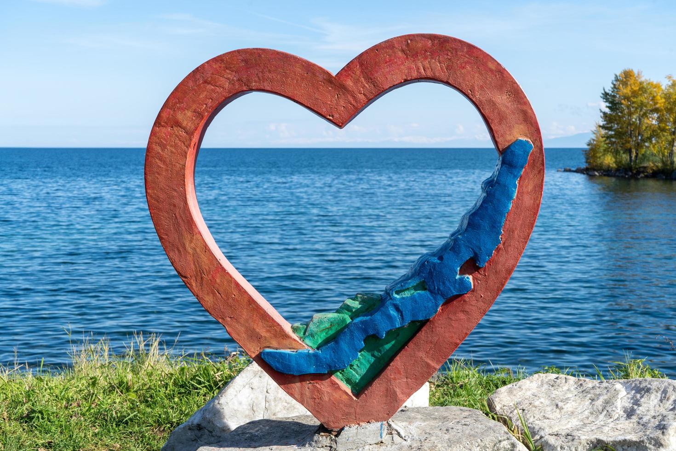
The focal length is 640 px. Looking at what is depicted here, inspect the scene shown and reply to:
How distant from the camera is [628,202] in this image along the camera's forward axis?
32.3 meters

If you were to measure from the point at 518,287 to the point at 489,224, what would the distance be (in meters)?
11.2

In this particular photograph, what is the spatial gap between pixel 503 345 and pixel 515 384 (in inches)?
211

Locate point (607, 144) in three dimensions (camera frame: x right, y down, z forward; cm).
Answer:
(2044, -616, 4897)

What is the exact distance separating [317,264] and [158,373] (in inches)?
427

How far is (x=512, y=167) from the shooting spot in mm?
3594

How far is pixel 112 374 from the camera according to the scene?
6.41 meters

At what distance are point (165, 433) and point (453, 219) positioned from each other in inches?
884

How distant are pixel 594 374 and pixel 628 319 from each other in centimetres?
406

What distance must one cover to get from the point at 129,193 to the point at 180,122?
39.9 m

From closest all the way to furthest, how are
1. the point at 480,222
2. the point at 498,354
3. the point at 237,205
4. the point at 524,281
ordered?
the point at 480,222 → the point at 498,354 → the point at 524,281 → the point at 237,205

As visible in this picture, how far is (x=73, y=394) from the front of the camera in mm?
5730

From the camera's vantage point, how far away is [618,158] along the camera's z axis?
4919 cm

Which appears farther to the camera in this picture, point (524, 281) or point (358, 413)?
point (524, 281)

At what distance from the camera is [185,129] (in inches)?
144

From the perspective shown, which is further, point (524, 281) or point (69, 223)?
point (69, 223)

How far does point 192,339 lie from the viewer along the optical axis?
1079 cm

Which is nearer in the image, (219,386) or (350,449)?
(350,449)

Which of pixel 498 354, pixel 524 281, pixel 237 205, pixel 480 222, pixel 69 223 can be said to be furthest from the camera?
pixel 237 205

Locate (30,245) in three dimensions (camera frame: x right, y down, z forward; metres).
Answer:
(-9.94, 0.65, 20.86)

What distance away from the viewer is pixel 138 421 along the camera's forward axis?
5336 mm

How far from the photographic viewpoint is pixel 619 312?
41.2ft

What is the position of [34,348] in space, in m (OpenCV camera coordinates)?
(-4.92, 1.99, 10.45)
